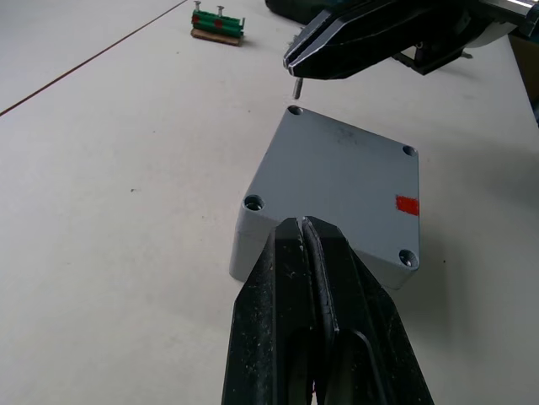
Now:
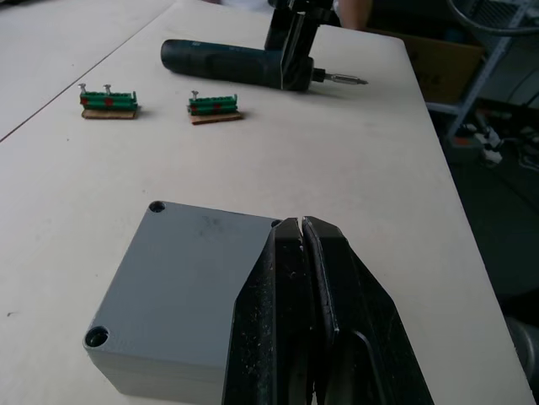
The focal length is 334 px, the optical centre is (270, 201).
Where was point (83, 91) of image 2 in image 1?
[197, 9]
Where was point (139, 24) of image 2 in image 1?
out of view
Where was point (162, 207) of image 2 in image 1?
[298, 113]
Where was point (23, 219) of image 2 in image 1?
[140, 113]
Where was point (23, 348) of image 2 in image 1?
[146, 220]
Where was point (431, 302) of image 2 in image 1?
[524, 267]
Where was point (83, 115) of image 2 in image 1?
[192, 33]
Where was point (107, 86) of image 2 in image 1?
[220, 7]
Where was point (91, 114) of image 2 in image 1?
[199, 33]
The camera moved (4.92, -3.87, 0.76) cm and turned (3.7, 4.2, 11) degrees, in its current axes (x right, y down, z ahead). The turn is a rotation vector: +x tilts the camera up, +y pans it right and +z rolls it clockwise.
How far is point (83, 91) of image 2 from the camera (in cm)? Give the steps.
Same point in image 1: (197, 9)
Lens distortion: small
Without the rotation = (197, 9) rotated by (-3.7, -4.2, -11) degrees = (141, 52)
Shift in x = 141 - 83 = 58 px
Pixels from centre = 141 - 270 = -129 px
Depth = (focal length * move right - pixels from centre * move ahead) / shift = (334 * 4.92 - (-129) * 0.76) / 58 = (1643.28 - (-98.04)) / 58 = 1741.32 / 58 = 30.0 cm
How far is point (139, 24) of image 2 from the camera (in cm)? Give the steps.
Same point in image 1: out of view, so can't triangulate
Depth by eye ≈ 47.5 cm
